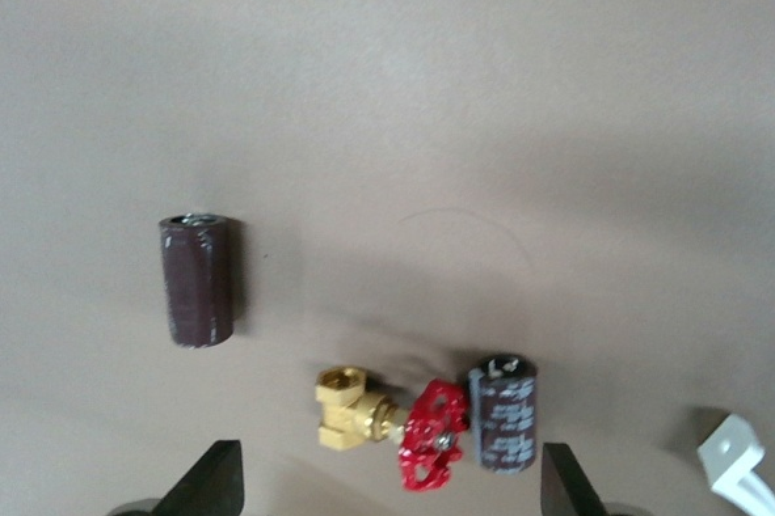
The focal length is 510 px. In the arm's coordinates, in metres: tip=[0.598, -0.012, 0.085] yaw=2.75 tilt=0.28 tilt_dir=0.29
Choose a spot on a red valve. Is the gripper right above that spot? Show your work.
Red valve: at (436, 422)
Where the gripper would land: (442, 356)
Offset right in the image: about 0.003 m
Offset up in the image: about -0.014 m
Image right, in the arm's axes = (cos(yaw), sin(yaw)) = (cos(2.75), sin(2.75)) = (-0.924, 0.382)
Image up, in the arm's axes = (-sin(yaw), cos(yaw)) = (-0.382, -0.924)
Move = offset right * image right + offset up * image up = 0.003 * (-0.924, 0.382) + (-0.014) * (-0.382, -0.924) = (0.003, 0.014) m
Target = tip + move = (0.598, -0.012) + (0.003, 0.014) = (0.601, 0.002) m
Distance to move = sqrt(0.003^2 + 0.014^2) = 0.014 m
Lined up (within 0.02 m)? 0.014 < 0.02, so yes
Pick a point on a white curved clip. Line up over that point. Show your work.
White curved clip: at (729, 452)
Where the gripper would land: (442, 356)
Offset right in the image: about 0.125 m
Offset up in the image: about -0.025 m
Image right, in the arm's axes = (cos(yaw), sin(yaw)) = (cos(2.75), sin(2.75)) = (-0.924, 0.382)
Image up, in the arm's axes = (-sin(yaw), cos(yaw)) = (-0.382, -0.924)
Move = offset right * image right + offset up * image up = 0.125 * (-0.924, 0.382) + (-0.025) * (-0.382, -0.924) = (-0.106, 0.071) m
Target = tip + move = (0.598, -0.012) + (-0.106, 0.071) = (0.492, 0.059) m
Distance to move = sqrt((-0.106)^2 + 0.071^2) = 0.128 m
Lined up before the move (within 0.02 m)? 0.128 >= 0.02, so no
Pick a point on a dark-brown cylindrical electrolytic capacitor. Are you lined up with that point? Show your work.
Dark-brown cylindrical electrolytic capacitor: at (193, 239)
Where the gripper would land: (442, 356)
Offset right in the image: about -0.114 m
Offset up in the image: about 0.060 m
Image right, in the arm's axes = (cos(yaw), sin(yaw)) = (cos(2.75), sin(2.75)) = (-0.924, 0.382)
Image up, in the arm's axes = (-sin(yaw), cos(yaw)) = (-0.382, -0.924)
Move = offset right * image right + offset up * image up = -0.114 * (-0.924, 0.382) + 0.060 * (-0.382, -0.924) = (0.082, -0.099) m
Target = tip + move = (0.598, -0.012) + (0.082, -0.099) = (0.680, -0.111) m
Distance to move = sqrt(0.082^2 + (-0.099)^2) = 0.129 m
Lined up (within 0.02 m)? 0.129 >= 0.02, so no
